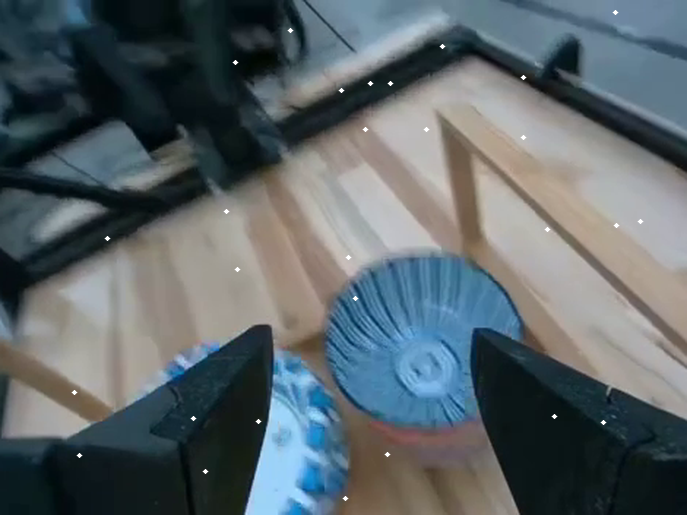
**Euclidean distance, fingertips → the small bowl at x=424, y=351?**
247 mm

